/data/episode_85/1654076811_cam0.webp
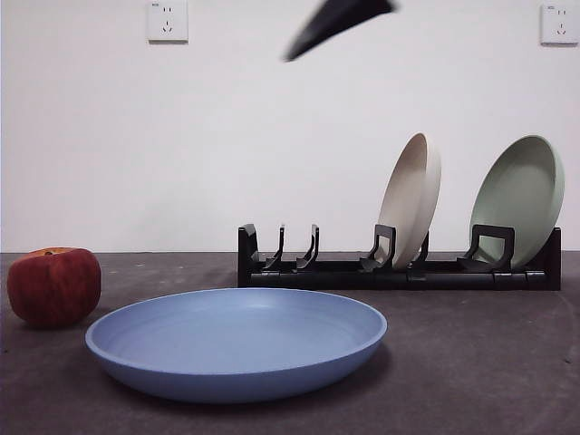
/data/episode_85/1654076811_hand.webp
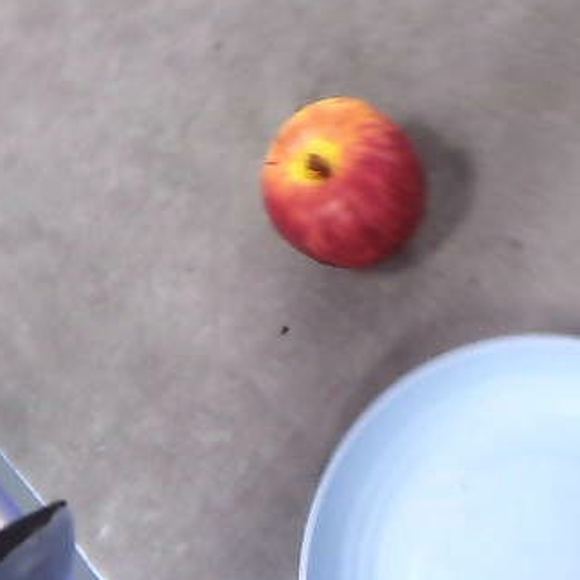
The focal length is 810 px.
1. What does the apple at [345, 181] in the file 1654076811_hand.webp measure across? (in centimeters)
7.4
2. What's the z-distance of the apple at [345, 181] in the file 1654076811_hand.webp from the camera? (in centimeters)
34.5
